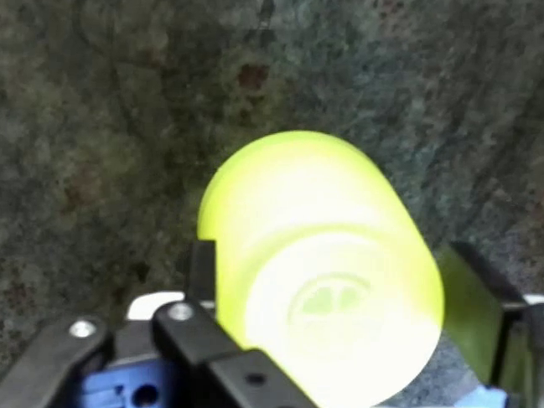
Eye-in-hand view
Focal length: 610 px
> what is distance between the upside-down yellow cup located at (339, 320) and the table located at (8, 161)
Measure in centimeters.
14 centimeters
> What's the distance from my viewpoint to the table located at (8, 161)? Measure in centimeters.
22 centimeters
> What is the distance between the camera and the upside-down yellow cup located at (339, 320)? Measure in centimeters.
16 centimeters
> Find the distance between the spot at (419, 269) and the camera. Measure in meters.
0.15 meters
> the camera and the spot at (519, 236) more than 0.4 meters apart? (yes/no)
No
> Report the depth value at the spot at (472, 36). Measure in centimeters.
23 centimeters
